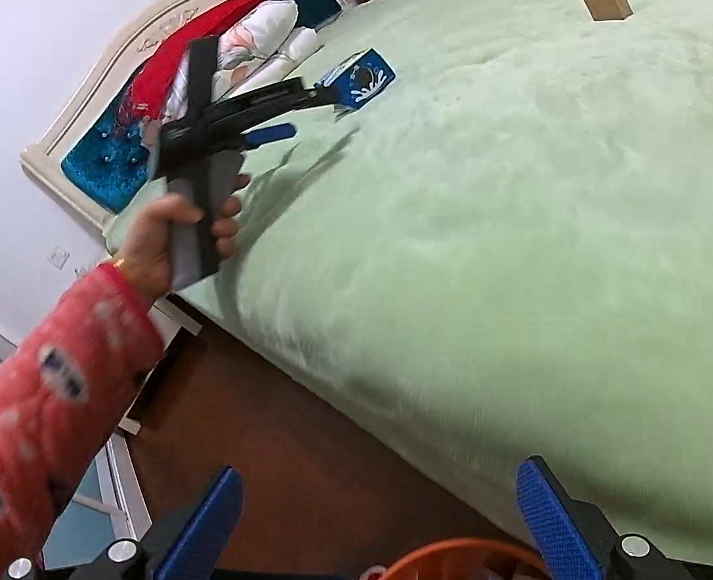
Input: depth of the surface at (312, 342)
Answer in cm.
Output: 23.3
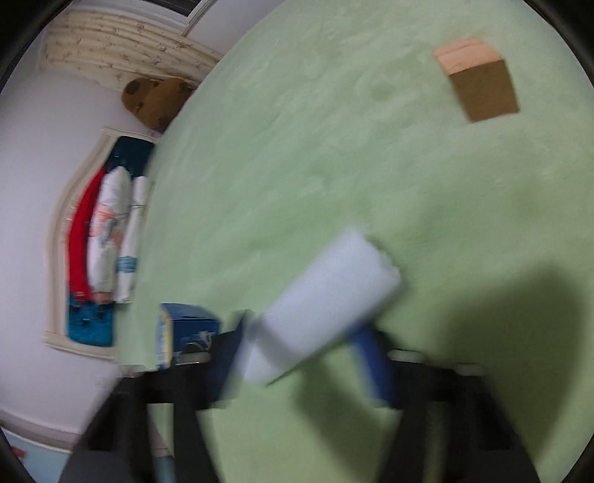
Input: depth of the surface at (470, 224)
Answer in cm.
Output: 8.0
